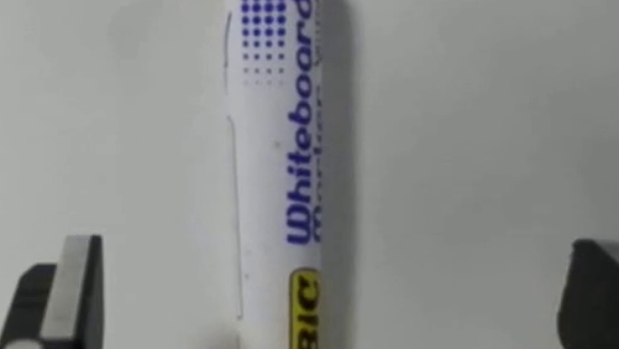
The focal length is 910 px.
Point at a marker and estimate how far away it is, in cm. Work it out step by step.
Pixel: (273, 176)
Edge pixels: (235, 207), (321, 204)
Size in the image = sqrt((321 - 235)^2 + (207 - 204)^2) = 86 px
Actual size ≈ 1.7 cm
Depth = focal length * actual size / size in the image = 910 * 1.7 / 86 = 18.0 cm
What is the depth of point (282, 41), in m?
0.172
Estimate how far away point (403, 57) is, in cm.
19.2
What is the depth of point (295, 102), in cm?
17.5
